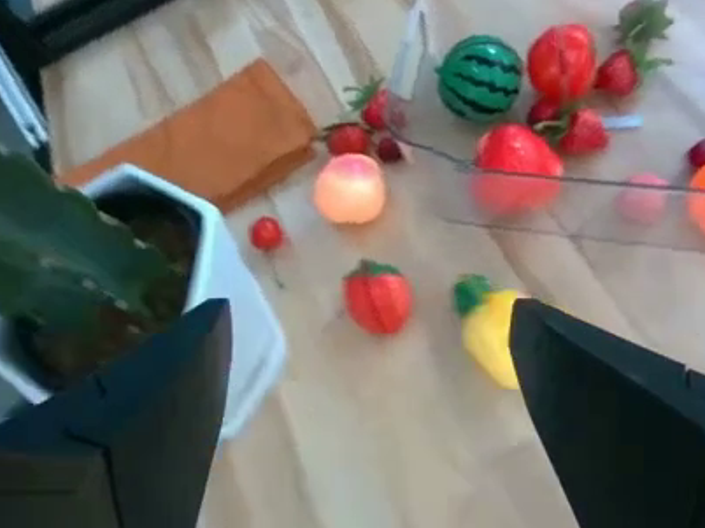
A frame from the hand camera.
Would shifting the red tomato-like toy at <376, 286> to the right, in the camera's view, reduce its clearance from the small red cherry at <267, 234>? no
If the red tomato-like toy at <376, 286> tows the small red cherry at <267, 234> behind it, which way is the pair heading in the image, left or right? right
